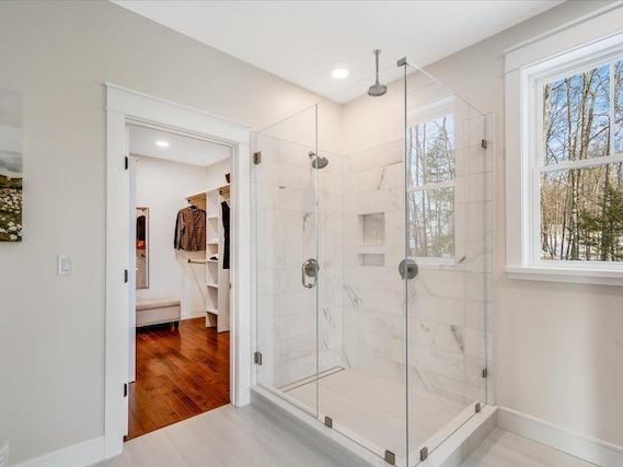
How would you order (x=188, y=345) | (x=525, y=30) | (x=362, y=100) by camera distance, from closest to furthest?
1. (x=525, y=30)
2. (x=362, y=100)
3. (x=188, y=345)

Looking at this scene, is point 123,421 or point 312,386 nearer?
point 123,421

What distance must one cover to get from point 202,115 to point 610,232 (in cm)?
274

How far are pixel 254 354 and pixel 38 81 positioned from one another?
224 cm

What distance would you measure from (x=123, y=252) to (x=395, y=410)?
2040mm

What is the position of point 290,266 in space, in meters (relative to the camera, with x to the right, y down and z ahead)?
(-0.17, 0.27, 2.72)

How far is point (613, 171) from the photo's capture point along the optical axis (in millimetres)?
1891

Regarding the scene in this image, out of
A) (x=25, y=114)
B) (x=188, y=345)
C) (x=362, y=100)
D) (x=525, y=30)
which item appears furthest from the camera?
(x=188, y=345)

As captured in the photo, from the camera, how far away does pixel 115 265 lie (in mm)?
2031

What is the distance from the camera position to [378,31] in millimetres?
2274

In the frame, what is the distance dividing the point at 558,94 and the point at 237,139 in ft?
7.44

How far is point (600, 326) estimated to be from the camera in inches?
72.1

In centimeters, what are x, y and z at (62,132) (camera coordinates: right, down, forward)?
(-138, -56, 187)

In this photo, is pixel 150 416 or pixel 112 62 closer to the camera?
pixel 112 62

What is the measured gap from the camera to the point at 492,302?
228 cm

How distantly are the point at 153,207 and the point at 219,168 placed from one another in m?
1.20

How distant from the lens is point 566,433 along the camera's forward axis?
6.33 feet

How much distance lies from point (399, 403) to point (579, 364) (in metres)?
1.12

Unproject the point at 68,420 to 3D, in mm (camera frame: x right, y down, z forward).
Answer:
(-1345, 1037, 1862)

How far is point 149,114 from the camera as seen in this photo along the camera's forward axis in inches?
85.7

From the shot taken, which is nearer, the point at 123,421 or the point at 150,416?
the point at 123,421

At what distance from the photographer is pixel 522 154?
215cm

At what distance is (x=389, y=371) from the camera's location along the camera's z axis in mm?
2660
